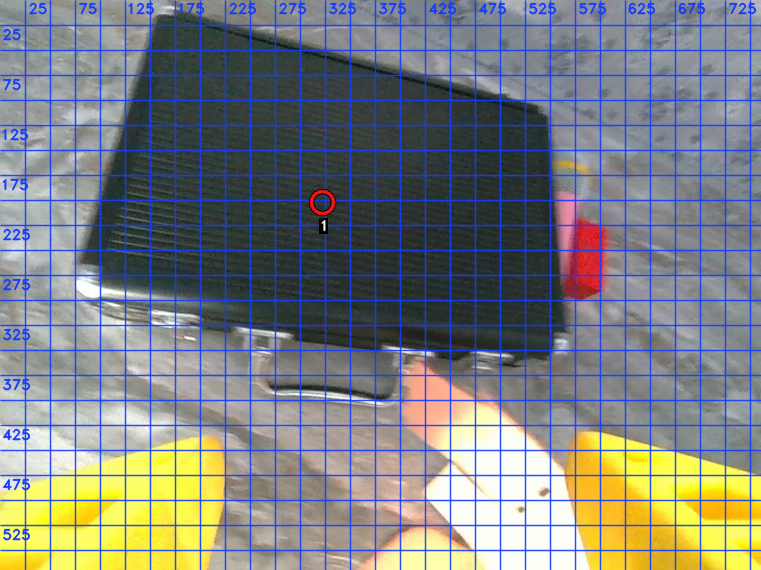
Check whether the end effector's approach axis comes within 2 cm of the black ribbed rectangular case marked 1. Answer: No.
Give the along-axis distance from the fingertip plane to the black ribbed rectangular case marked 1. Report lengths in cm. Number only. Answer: 21.4
